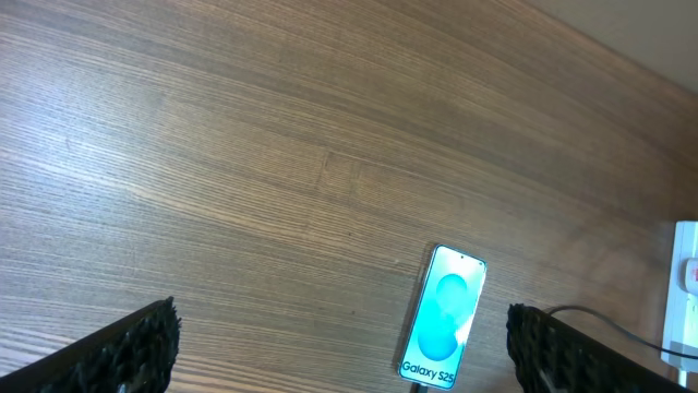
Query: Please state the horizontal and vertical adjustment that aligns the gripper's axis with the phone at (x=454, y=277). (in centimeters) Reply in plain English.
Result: Move 11.6cm right and 18.0cm down.
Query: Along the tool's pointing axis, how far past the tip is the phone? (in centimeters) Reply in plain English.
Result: About 24.3cm.
